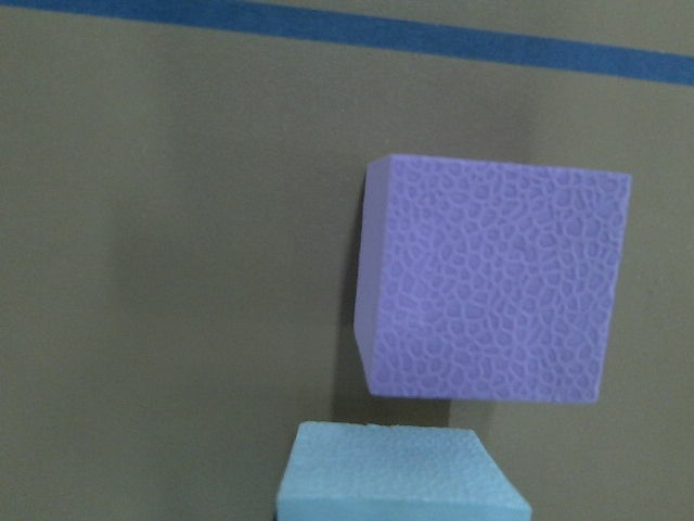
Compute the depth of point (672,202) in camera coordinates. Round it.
about 19 cm
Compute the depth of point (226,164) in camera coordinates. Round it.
about 17 cm
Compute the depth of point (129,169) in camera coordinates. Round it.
about 17 cm
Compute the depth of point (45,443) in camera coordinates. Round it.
about 19 cm
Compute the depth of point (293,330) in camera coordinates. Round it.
about 19 cm
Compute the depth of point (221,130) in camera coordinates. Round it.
about 17 cm
